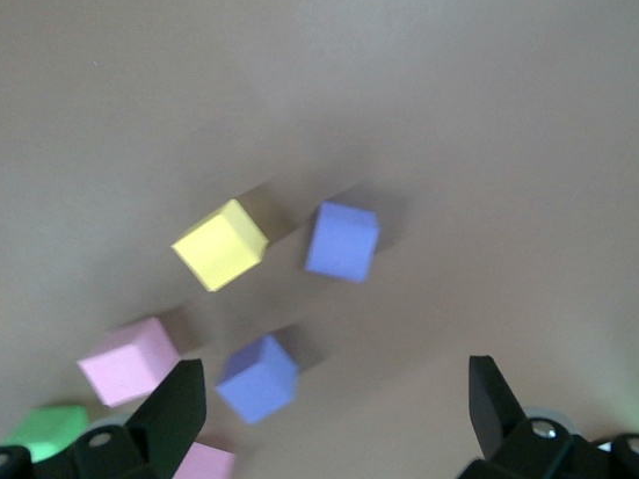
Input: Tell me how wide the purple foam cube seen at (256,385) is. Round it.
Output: 3 in
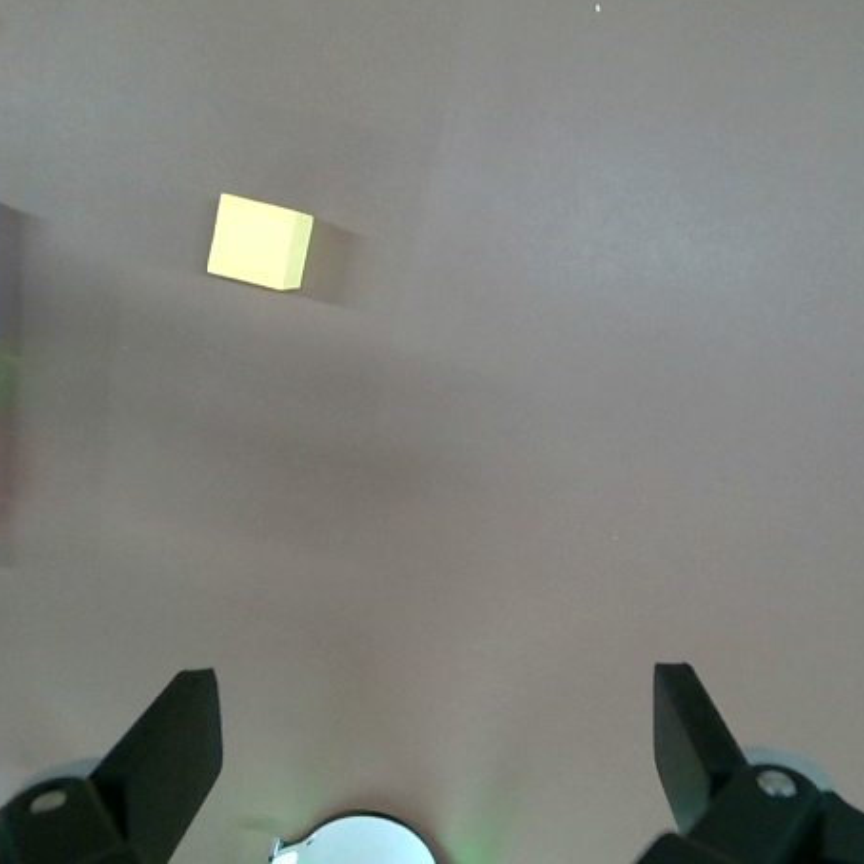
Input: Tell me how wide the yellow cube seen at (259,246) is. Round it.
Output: 3 in
